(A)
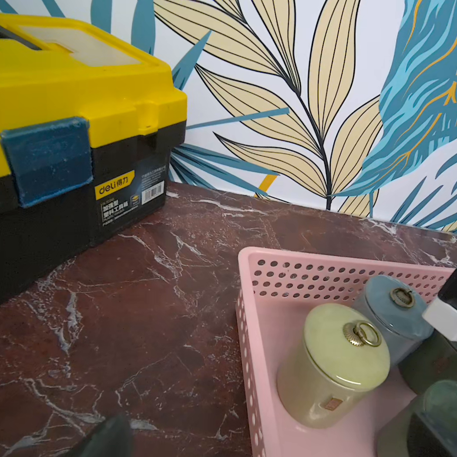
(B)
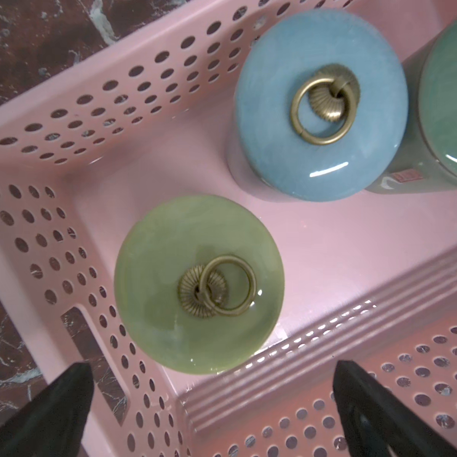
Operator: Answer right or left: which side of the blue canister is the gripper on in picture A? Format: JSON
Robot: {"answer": "left"}
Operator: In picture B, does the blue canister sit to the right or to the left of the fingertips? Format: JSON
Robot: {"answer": "right"}
